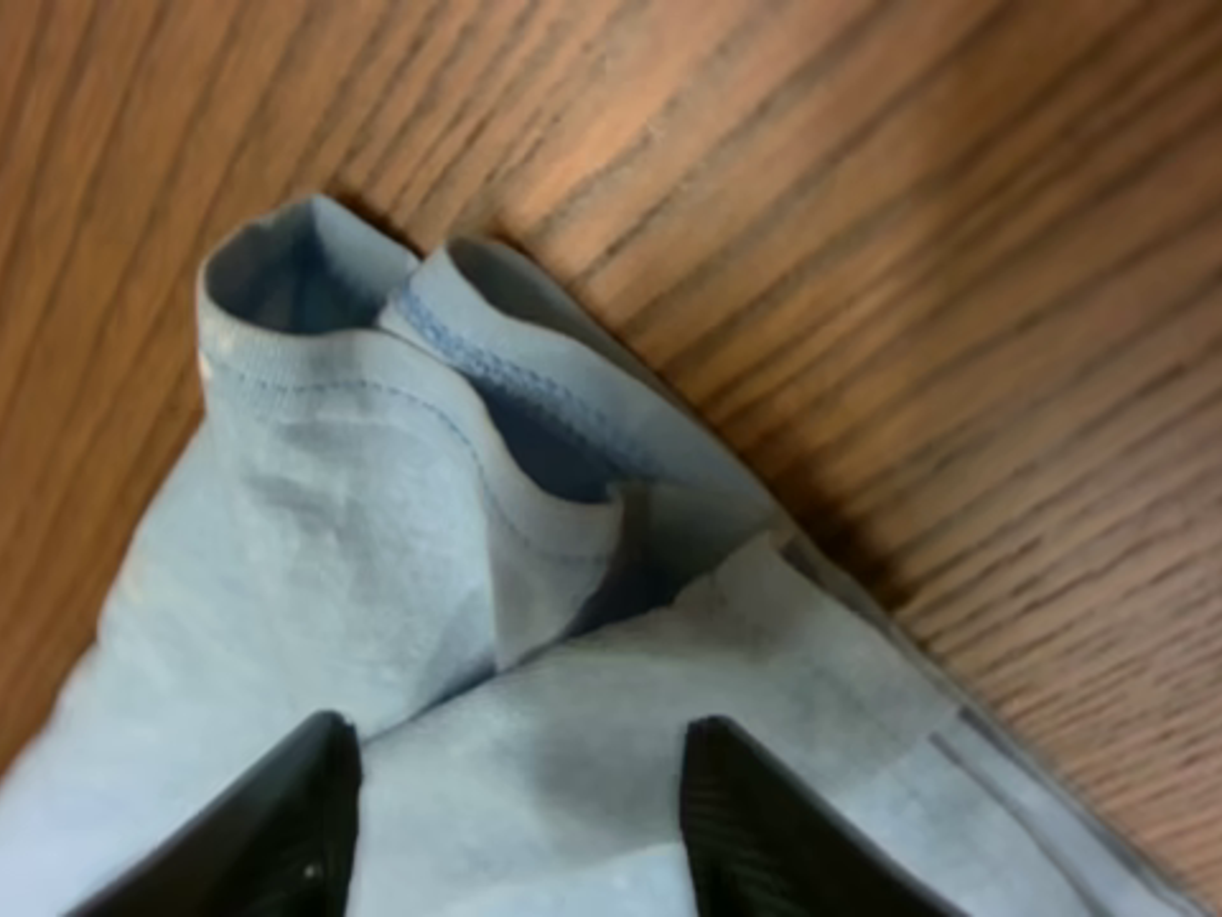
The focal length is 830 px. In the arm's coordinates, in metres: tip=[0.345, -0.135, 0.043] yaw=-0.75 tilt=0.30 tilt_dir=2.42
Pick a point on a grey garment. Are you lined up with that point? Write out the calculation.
Grey garment: at (449, 495)
Where the gripper would land: (580, 607)
Gap right in the picture ≈ -0.022 m
Gap up in the picture ≈ 0.012 m
Picture right, in the arm's axes = (cos(yaw), sin(yaw)) = (cos(-0.75), sin(-0.75)) = (0.732, -0.682)
Picture up, in the arm's axes = (-sin(yaw), cos(yaw)) = (0.682, 0.732)
Move = gap right × picture right + gap up × picture up = -0.022 × (0.732, -0.682) + 0.012 × (0.682, 0.732) = (-0.008, 0.024) m
New position = tip + move = (0.345, -0.135) + (-0.008, 0.024) = (0.337, -0.111) m
Length of the move = √((-0.008)² + 0.024²) = 0.025 m
Lined up (within 0.02 m)? 0.025 ≥ 0.02, so no
